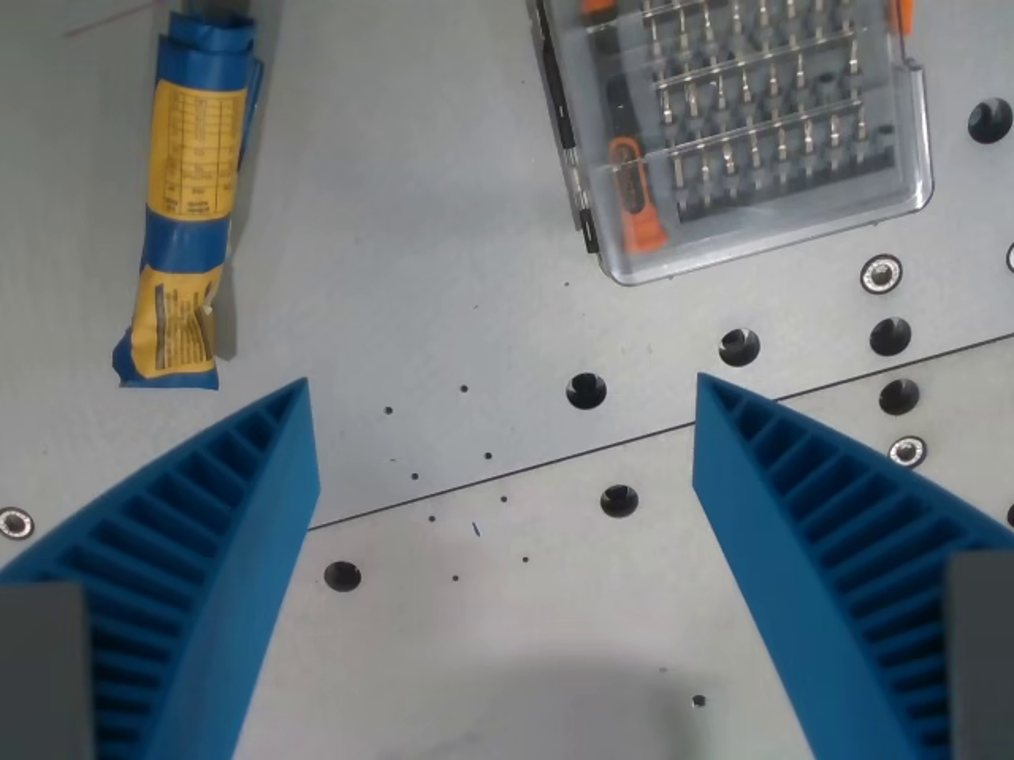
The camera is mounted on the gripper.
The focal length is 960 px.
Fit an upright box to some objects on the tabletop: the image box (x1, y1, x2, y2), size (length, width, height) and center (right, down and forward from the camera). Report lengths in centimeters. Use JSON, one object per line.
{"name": "blue and yellow package", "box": [112, 14, 261, 390], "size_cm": [15.0, 3.7, 3.6], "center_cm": [-12.3, -6.7, 38.1]}

